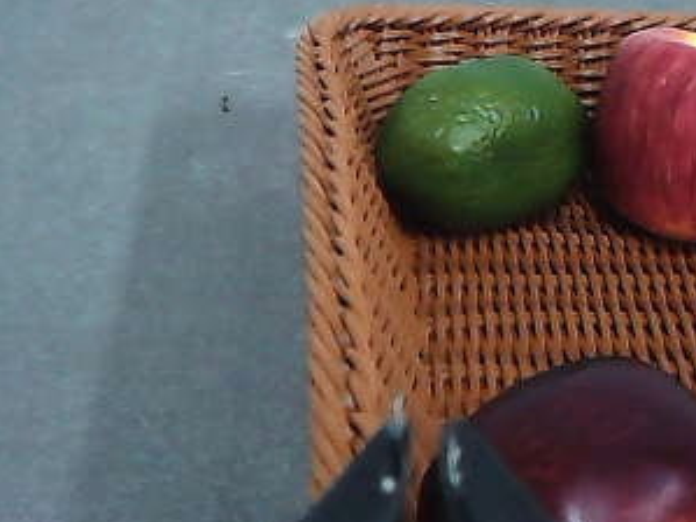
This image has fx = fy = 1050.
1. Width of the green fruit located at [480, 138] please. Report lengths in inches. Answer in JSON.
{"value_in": 2.9}
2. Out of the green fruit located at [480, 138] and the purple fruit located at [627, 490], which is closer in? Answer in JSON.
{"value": "purple fruit"}
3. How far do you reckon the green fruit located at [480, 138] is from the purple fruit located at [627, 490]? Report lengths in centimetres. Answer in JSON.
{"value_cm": 16.1}
